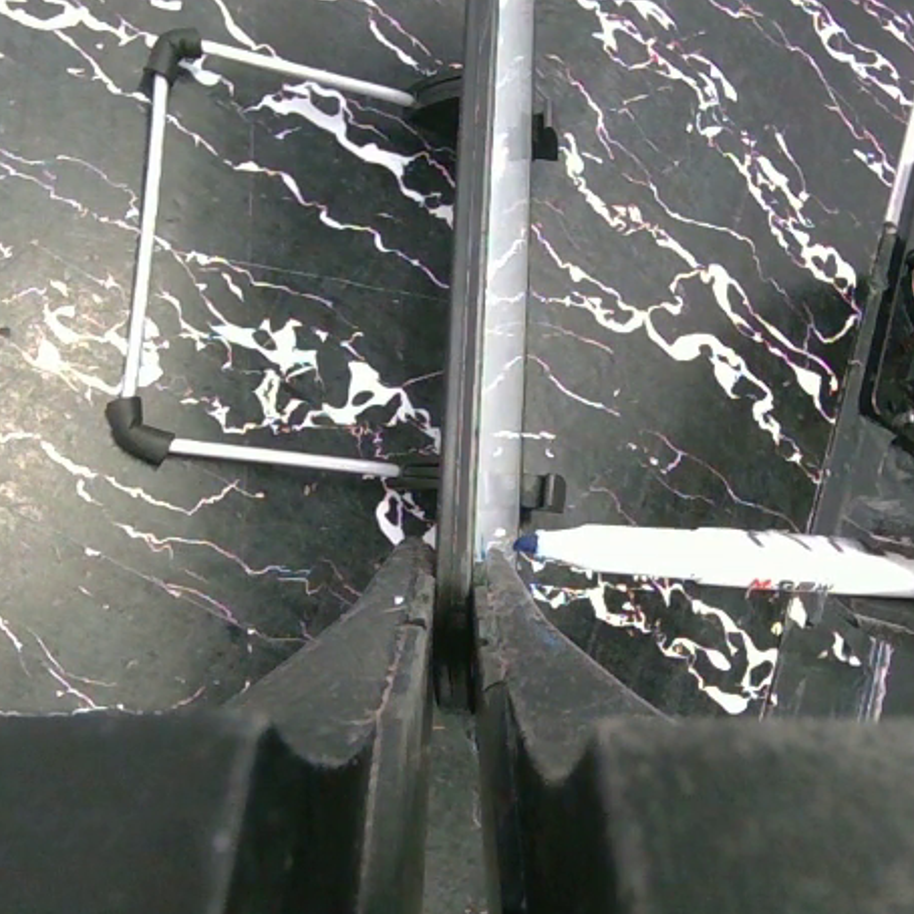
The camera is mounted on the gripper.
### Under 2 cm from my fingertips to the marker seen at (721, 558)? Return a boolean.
false

